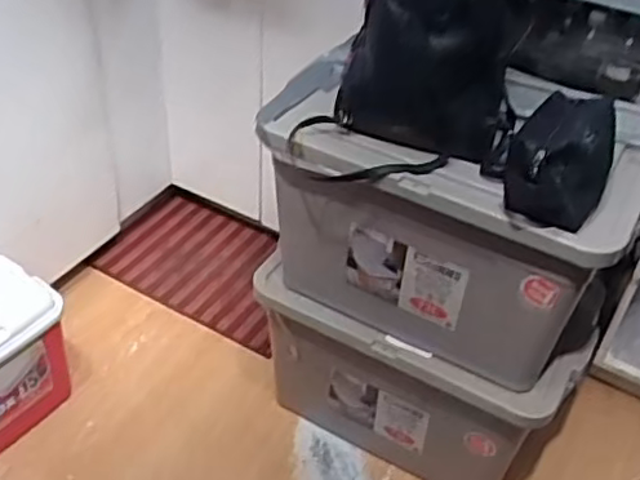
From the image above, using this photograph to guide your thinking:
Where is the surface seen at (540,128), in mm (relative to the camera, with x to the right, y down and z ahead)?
(306, -156, 1098)

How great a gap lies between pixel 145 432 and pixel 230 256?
0.638 metres

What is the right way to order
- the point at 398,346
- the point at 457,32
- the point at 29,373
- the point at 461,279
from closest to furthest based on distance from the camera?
the point at 457,32
the point at 461,279
the point at 398,346
the point at 29,373

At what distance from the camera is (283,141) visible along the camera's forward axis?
1.282 metres

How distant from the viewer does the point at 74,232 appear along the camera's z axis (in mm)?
2044

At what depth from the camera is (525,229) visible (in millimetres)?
1138

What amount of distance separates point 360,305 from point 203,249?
863 millimetres

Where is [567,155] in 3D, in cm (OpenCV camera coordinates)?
(34.5, -11.8, 110.4)

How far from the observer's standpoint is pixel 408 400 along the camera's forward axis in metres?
1.537

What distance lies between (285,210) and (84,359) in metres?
0.764

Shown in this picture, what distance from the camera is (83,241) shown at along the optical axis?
2071mm

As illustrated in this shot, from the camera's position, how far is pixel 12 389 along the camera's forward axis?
1.574 m

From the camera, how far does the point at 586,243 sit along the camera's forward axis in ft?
3.670

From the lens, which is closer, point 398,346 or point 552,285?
point 552,285

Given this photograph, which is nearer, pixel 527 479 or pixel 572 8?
pixel 572 8

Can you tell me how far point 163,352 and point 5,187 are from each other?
55.4cm

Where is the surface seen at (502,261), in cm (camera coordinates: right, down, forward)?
(28.2, 3.3, 121.7)

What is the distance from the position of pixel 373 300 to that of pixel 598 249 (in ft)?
1.494

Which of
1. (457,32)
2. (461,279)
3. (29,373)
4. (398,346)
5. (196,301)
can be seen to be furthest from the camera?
(196,301)

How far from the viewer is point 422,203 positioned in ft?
3.966

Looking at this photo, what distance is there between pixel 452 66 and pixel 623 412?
97.9 cm

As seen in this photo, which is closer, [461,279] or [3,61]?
[461,279]

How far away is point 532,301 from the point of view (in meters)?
1.241
